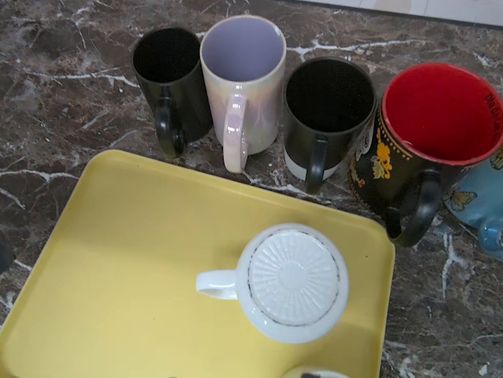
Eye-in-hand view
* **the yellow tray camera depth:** 31.4 cm
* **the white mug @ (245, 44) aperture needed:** 7.8 cm
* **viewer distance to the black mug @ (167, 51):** 34.6 cm
